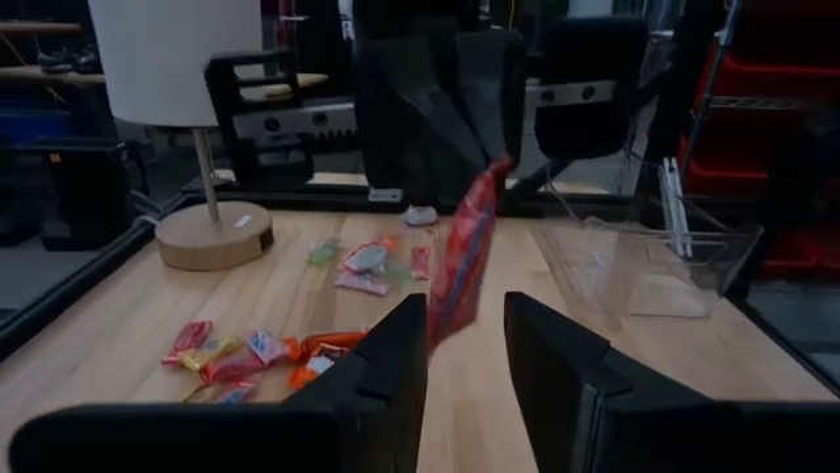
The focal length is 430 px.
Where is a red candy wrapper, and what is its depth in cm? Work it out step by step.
Location: (456, 283)
Opposite edges: (447, 246), (488, 256)
Span in the image = √((488 - 447)² + (256 - 246)²) = 42 px
Real span ≈ 1.1 cm
Distance = focal length · real span / span in the image = 430 · 1.1 / 42 = 11.3 cm
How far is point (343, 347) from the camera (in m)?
0.379
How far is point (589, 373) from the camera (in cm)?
6.5
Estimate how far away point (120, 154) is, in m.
2.020
